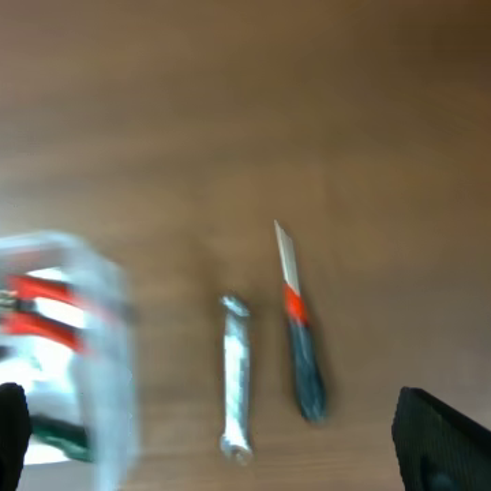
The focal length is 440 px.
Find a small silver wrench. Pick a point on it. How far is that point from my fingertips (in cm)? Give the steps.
Where the fingertips would meet: at (209, 406), depth ~ 9.5 cm
Small silver wrench: at (236, 341), depth ~ 35.0 cm
Ahead = object depth - fingertip depth = 35.0 - 9.5 = 25.5 cm
Right of the fingertips ~ 2.1 cm
Down from the fingertips ~ 4.2 cm
Distance = sqrt(ahead**2 + right**2 + down**2) = sqrt(25.5**2 + 2.1**2 + 4.2**2) = 25.9 cm
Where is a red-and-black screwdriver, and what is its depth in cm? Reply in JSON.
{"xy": [306, 370], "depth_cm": 34.0}
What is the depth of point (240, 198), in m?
0.365
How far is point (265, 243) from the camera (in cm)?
35.8
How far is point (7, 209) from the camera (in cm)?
39.5
